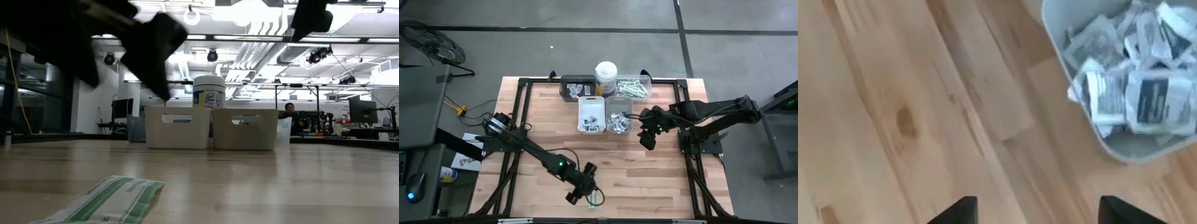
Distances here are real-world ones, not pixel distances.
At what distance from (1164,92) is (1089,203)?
0.350 feet

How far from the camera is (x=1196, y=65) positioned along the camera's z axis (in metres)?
0.277

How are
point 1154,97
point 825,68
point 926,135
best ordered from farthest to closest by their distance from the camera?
point 825,68 → point 926,135 → point 1154,97

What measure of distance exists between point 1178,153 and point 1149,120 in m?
0.042

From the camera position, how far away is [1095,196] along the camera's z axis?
0.303 metres

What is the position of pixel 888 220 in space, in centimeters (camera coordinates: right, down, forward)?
(-9.9, 9.9, 33.3)

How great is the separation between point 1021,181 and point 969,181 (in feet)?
0.152

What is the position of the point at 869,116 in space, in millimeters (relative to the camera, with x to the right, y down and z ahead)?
(-124, 6, 364)

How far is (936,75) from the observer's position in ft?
1.183

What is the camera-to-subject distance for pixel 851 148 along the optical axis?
0.359 m

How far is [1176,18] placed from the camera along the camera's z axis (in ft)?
0.949

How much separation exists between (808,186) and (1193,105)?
1.151ft

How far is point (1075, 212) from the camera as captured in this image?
0.303 metres

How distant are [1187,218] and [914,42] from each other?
0.963 feet

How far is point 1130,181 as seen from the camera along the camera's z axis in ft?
0.986

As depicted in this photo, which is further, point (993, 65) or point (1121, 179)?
point (993, 65)

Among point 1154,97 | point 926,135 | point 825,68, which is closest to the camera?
point 1154,97

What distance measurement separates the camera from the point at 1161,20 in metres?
0.286

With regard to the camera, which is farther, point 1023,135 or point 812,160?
point 812,160

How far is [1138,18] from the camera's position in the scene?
29.8 centimetres

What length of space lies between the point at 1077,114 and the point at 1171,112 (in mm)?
76

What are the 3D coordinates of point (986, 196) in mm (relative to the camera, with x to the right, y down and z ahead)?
(-9, 74, 321)

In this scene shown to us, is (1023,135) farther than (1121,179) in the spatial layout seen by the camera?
Yes
